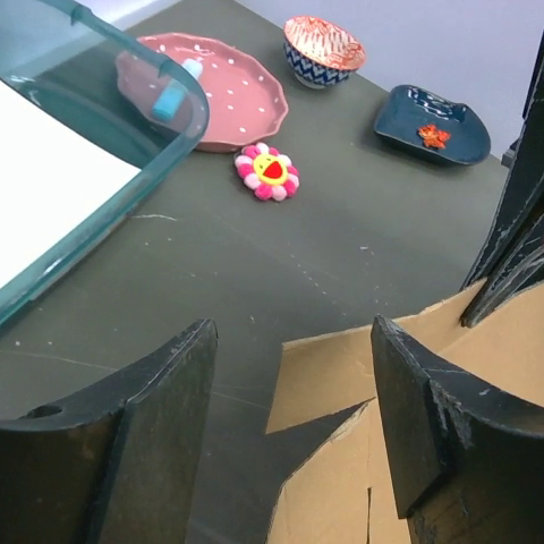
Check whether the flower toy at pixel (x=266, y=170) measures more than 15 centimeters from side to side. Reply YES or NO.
NO
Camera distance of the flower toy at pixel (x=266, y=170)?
0.471 meters
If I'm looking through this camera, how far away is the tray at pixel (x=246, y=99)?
0.540 meters
